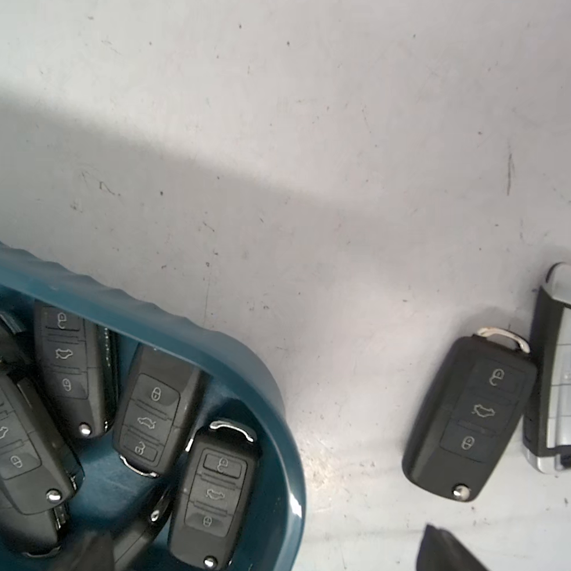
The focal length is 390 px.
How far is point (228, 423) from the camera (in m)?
0.17
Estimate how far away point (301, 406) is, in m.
0.18
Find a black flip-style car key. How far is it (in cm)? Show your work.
Pixel: (167, 384)
Opposite edges: (121, 401), (191, 426)
Size in the image = √((191 − 121)² + (426 − 401)²) = 74 px
True size ≈ 3.2 cm
Depth = focal length × true size ÷ size in the image = 390 × 3.2 ÷ 74 = 16.9 cm
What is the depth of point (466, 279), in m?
0.16
